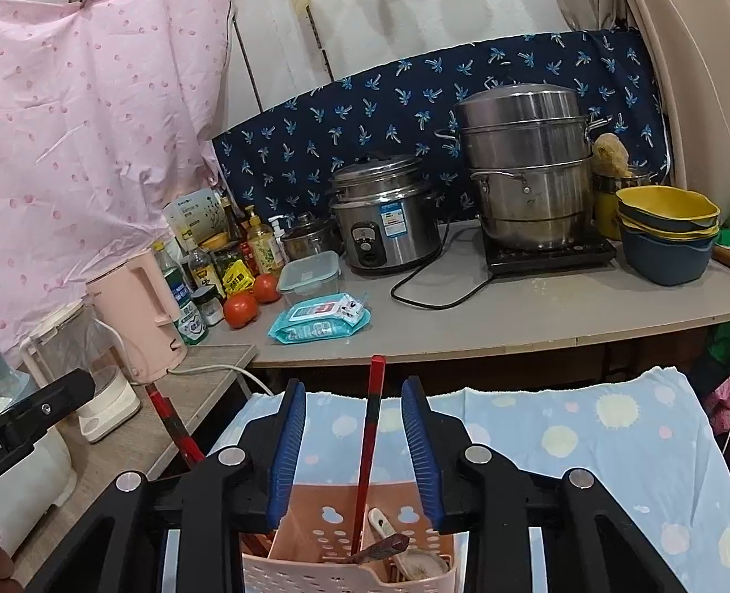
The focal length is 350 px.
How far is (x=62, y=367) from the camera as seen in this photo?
440mm

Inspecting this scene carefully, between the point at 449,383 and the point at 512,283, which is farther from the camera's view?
the point at 512,283

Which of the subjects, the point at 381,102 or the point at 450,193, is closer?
the point at 381,102

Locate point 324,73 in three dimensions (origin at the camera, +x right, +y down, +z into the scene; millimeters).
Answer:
(-128, -736, 988)

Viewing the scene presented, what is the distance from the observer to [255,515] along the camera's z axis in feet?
0.199

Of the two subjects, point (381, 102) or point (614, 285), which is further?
point (381, 102)

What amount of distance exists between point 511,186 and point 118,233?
92.2cm

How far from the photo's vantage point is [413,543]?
0.766ft

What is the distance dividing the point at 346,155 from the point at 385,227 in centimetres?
37.6

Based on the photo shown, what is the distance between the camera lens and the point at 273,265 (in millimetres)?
1016

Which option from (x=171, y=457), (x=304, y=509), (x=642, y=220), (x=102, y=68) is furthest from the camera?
(x=102, y=68)

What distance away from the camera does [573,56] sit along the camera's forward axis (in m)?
0.675

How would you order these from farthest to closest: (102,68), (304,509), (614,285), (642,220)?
(102,68) > (614,285) > (642,220) > (304,509)

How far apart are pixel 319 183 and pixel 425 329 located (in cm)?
69.9

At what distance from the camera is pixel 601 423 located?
13.13 inches

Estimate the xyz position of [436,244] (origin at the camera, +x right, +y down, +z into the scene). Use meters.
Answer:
(0.178, -0.129, 0.854)

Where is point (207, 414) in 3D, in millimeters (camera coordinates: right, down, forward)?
(-269, 203, 535)

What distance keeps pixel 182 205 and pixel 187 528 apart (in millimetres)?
1136

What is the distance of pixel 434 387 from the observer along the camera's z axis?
57.2 cm

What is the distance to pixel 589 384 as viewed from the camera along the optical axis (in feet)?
1.995

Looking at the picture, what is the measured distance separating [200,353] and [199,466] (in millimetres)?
680

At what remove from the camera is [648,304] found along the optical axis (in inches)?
18.04

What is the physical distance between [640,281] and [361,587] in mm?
670
